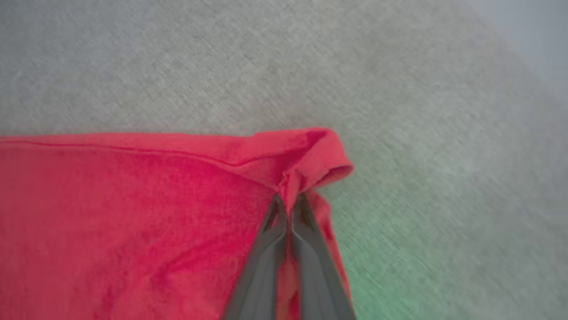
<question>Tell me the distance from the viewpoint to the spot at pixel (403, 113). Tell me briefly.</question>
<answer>14.0 cm, roughly.</answer>
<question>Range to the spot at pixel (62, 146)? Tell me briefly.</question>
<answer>I'd say 11.3 cm.</answer>
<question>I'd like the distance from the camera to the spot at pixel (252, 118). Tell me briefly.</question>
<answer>Roughly 13.2 cm.</answer>
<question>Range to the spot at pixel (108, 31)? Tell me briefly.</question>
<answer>Close to 13.0 cm.</answer>
